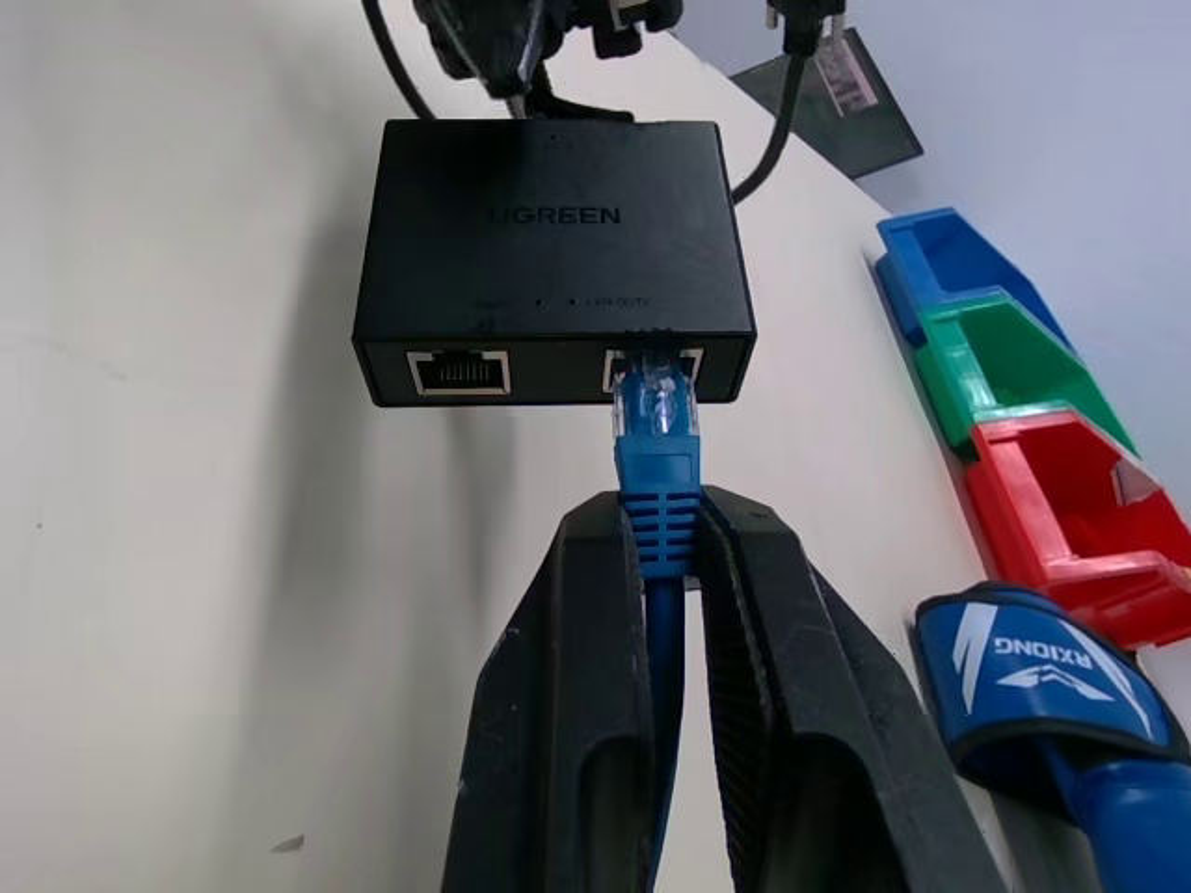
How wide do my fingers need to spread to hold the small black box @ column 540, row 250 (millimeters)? ~66 mm
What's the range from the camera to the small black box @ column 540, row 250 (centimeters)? ~12.8 cm
